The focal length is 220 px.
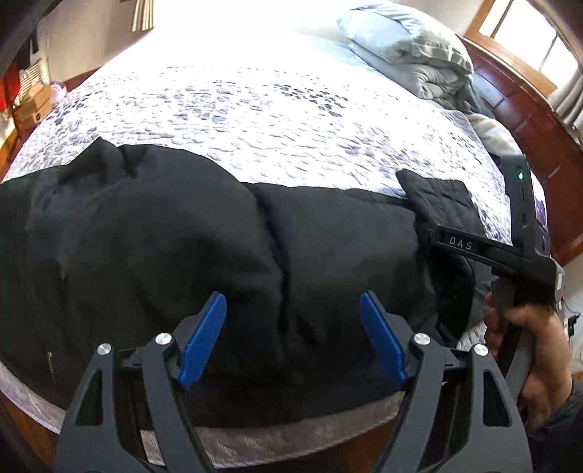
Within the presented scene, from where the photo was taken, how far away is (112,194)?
0.437ft

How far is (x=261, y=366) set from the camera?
0.409ft

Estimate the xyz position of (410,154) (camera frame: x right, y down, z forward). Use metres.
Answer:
(0.238, -0.173, 0.390)

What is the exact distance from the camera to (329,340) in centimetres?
14.5

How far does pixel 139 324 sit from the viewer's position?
109 millimetres

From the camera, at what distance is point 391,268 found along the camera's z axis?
0.178 metres

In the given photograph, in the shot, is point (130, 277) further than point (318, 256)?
No

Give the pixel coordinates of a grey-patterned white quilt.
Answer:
[273, 120]

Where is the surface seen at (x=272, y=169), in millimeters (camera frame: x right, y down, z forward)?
(-26, -85, 263)

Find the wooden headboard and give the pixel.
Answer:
[517, 109]

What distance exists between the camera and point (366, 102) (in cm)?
50.5

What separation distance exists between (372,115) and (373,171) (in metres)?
0.243

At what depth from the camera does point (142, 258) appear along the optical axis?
12.2 centimetres

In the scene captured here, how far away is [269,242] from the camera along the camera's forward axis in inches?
6.44

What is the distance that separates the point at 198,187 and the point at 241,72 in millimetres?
480

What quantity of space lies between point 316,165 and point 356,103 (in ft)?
1.093

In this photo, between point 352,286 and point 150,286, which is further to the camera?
point 352,286

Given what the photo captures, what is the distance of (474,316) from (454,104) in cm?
117.8

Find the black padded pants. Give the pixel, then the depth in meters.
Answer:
(218, 254), 0.137 meters

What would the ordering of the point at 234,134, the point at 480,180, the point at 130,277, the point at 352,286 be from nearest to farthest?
the point at 130,277 → the point at 352,286 → the point at 234,134 → the point at 480,180
